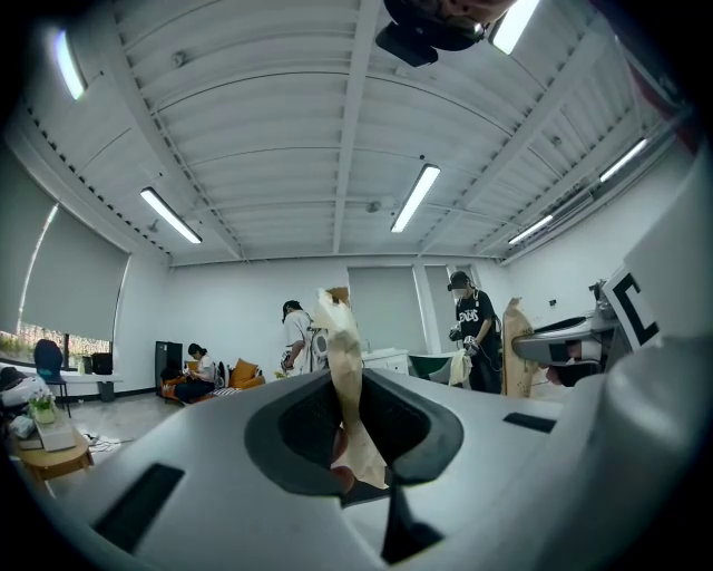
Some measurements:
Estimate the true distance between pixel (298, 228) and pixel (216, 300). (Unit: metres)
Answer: 2.04
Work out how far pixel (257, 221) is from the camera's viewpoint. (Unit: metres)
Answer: 2.24
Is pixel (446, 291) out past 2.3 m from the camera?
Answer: yep
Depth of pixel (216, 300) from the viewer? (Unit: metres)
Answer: 2.63
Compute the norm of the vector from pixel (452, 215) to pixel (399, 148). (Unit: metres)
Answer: 1.52
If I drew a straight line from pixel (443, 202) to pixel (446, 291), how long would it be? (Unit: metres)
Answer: 2.11
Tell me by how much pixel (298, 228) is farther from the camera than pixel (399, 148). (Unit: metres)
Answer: 1.14
